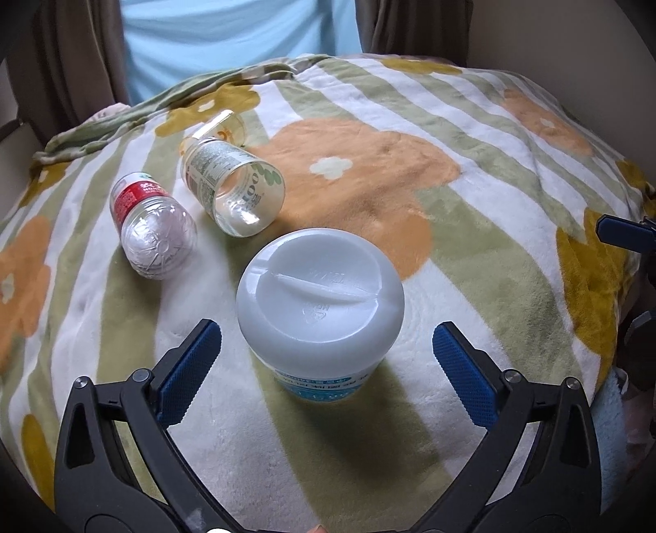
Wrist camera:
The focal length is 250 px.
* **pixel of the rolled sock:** Rolled sock not visible.
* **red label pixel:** <139, 197>
